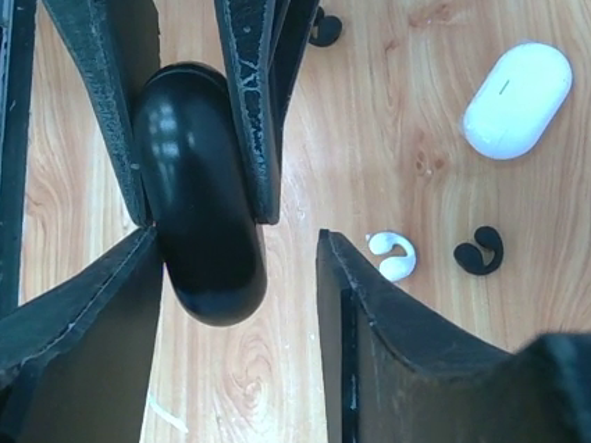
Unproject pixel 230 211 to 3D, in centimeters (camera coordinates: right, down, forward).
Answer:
(-1.5, -0.2, 13.6)

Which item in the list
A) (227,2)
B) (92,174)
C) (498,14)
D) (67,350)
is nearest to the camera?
(67,350)

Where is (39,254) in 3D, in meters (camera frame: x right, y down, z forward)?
(-0.175, 0.023, 0.401)

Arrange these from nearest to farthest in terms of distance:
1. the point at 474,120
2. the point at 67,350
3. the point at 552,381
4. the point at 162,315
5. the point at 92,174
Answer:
the point at 552,381, the point at 67,350, the point at 474,120, the point at 162,315, the point at 92,174

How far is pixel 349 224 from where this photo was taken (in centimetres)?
35.4

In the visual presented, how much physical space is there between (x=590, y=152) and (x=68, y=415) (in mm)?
317

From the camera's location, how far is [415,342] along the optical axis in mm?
80

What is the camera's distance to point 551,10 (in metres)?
0.341

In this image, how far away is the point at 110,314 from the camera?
4.05 inches

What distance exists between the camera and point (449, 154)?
345mm

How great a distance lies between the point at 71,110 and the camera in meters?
0.408

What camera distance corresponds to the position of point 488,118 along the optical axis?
320mm

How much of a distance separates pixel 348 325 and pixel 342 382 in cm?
1.4

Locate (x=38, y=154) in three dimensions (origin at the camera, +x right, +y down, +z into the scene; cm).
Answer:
(-18.3, -4.7, 41.0)

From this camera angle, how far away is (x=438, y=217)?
34.3cm

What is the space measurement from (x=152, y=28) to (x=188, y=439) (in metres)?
0.272

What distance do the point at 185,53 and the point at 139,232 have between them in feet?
0.927

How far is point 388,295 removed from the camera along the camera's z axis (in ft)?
0.329

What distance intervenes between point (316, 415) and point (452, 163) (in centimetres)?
16.2

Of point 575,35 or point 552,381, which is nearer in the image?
point 552,381

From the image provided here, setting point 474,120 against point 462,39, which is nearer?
point 474,120

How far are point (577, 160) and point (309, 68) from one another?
0.162 m

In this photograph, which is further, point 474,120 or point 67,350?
point 474,120
